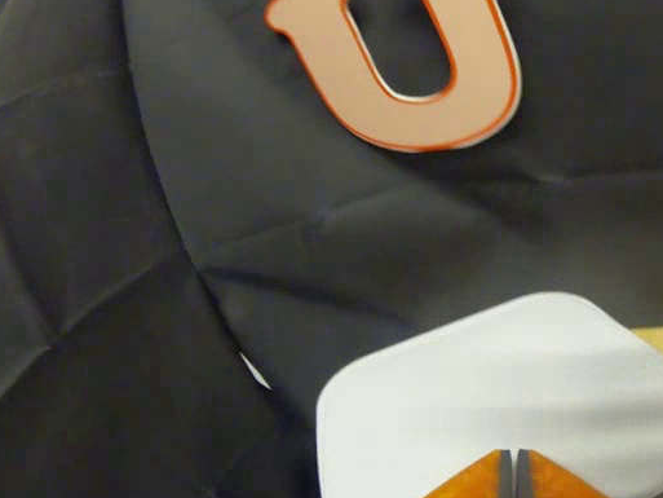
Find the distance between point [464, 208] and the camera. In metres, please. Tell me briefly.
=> The photo places point [464, 208] at a depth of 0.504 m.
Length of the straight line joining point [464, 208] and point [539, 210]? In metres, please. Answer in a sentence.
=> The segment joining point [464, 208] and point [539, 210] has a length of 0.096 m.
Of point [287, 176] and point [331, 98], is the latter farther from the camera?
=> nope
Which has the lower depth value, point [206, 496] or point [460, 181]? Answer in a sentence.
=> In the depth comparison of point [206, 496] and point [460, 181], the closer one is point [460, 181].
